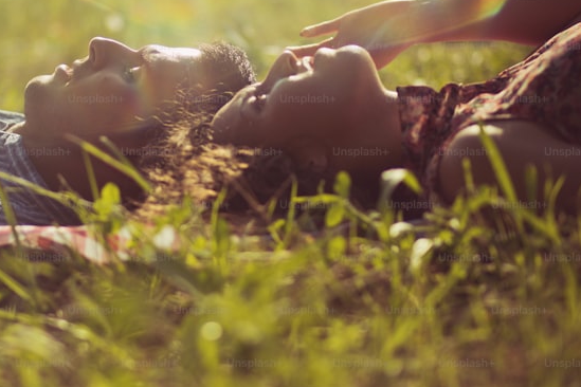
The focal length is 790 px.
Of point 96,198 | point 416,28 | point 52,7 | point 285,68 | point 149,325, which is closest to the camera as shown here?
point 149,325

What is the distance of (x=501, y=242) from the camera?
2.22m

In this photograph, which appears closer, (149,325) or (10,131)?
(149,325)

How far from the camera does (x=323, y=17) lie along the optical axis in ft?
20.3

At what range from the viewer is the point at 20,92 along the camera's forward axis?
4.97m

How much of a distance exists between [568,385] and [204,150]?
4.74 ft

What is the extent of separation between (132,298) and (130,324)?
65mm

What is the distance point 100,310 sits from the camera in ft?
6.34

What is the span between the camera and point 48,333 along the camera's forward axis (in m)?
1.97

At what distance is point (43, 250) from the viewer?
2272 millimetres

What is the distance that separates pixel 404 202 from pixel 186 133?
81cm

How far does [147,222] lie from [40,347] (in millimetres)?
730

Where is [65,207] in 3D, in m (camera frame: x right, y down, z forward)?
(-0.85, 0.06, 2.91)

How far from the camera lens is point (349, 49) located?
2.71 m

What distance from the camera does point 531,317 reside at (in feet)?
5.99

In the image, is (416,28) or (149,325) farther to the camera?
(416,28)

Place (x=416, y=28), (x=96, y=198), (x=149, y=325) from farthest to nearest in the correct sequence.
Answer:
(x=416, y=28)
(x=96, y=198)
(x=149, y=325)

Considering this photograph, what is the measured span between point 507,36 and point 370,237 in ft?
4.77

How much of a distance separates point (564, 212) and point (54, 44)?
4442 mm

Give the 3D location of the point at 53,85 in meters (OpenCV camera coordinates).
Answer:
(-0.97, -0.45, 3.13)

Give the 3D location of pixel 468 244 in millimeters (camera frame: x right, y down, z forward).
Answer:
(478, 138, 2208)

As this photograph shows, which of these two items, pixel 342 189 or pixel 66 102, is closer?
pixel 342 189

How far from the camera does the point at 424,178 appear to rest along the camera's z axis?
109 inches
